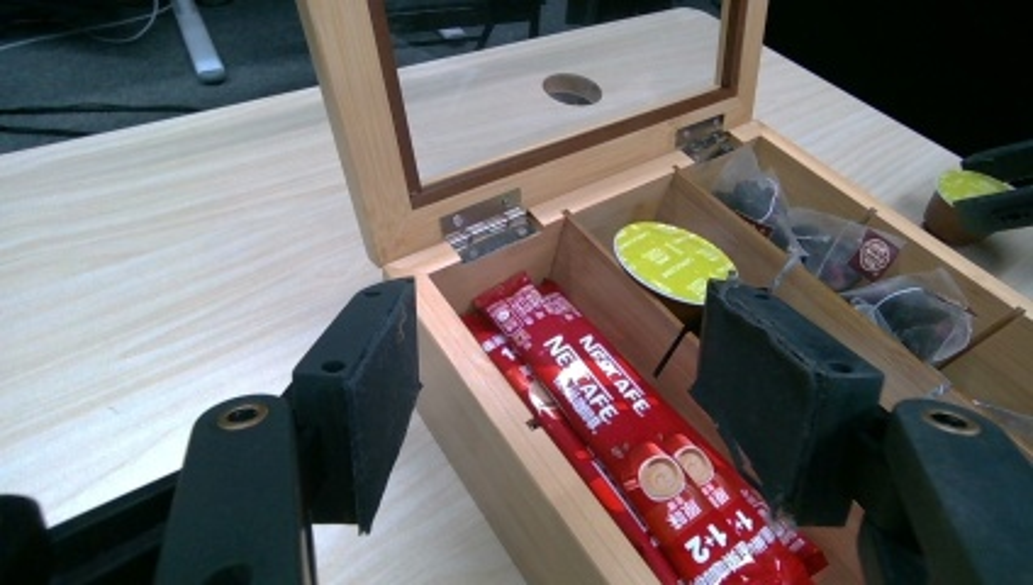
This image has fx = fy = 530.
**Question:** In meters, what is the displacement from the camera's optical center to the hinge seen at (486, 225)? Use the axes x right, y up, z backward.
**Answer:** (-0.012, 0.027, -0.214)

